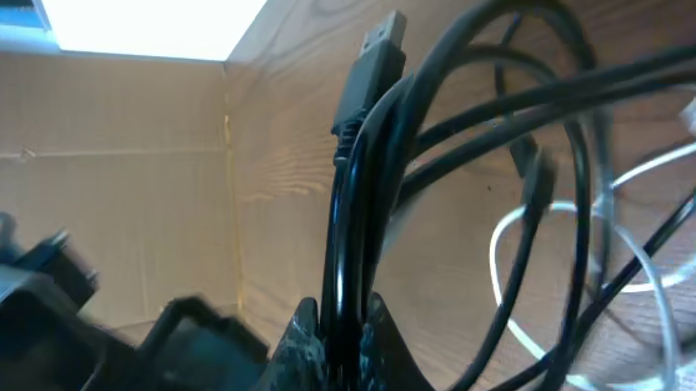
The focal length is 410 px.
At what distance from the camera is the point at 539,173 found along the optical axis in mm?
278

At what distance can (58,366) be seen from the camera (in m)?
0.111

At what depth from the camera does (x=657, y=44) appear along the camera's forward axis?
214 mm

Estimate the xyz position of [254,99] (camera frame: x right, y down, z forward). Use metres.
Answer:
(-0.189, -0.193, 0.803)

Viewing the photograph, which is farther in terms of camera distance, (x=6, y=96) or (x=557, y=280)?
(x=6, y=96)

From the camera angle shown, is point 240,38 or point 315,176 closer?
point 315,176

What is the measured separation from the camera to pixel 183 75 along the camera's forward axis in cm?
94.1

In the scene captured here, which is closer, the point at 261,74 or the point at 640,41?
the point at 640,41

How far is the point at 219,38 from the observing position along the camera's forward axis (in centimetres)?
85.6

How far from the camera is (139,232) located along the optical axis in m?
0.890

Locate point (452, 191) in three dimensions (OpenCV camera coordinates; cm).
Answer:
(8.9, -0.3, 35.0)

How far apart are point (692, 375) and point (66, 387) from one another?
27.8 cm

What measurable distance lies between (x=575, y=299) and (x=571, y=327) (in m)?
0.020

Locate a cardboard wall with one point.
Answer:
[98, 178]

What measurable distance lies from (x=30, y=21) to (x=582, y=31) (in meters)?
0.985

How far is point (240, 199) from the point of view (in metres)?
0.944

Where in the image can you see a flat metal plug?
(380, 33)

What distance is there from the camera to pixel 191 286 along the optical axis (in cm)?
94.5

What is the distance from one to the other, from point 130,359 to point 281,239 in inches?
23.05
